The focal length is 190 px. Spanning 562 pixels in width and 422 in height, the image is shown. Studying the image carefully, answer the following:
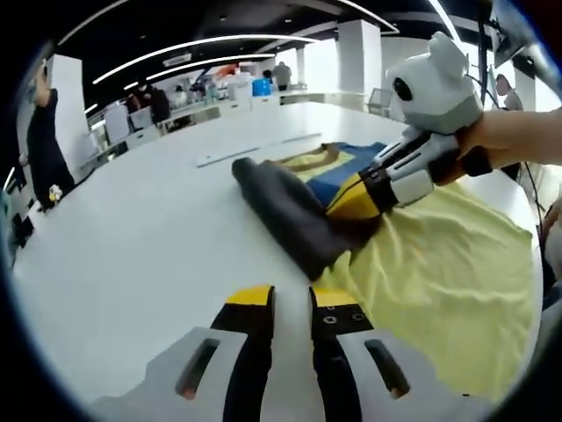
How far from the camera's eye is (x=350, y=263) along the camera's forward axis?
142mm

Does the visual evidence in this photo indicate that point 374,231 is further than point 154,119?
No

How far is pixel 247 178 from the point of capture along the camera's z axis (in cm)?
19.8

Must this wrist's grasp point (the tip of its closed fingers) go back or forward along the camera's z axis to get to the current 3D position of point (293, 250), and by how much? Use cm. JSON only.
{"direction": "forward", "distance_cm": 2.5}

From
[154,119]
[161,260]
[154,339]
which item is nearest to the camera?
[154,339]

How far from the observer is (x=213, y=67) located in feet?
13.709

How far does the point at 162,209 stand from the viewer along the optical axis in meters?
0.220

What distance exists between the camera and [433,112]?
91 millimetres

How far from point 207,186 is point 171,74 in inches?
244.78

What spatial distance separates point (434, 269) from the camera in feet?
0.408

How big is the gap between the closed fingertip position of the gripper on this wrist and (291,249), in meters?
0.032

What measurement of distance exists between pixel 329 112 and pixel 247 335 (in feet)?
2.583

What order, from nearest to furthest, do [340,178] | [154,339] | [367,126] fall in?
1. [154,339]
2. [340,178]
3. [367,126]

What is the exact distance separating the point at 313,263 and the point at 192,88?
589.1cm

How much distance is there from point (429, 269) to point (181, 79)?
251.90 inches

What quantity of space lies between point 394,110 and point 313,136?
2.932m

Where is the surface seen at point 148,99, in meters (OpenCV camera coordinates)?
(-1.615, -1.251, 1.401)

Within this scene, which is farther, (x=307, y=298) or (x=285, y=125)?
(x=285, y=125)

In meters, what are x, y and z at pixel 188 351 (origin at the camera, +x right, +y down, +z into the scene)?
(-0.038, 0.053, 0.047)

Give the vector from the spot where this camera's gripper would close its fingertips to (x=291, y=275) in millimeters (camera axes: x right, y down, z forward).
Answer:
(5, 2, 15)

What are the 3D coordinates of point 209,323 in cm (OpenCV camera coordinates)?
(-5.8, 8.3, 10.7)

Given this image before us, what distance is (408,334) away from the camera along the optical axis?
0.089 m

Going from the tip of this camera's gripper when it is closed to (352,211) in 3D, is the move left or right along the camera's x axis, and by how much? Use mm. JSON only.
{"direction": "right", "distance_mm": 57}

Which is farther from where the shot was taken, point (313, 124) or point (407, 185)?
point (313, 124)

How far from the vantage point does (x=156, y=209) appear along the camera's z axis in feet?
0.726

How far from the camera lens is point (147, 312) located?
10.5 centimetres

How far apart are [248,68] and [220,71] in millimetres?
865
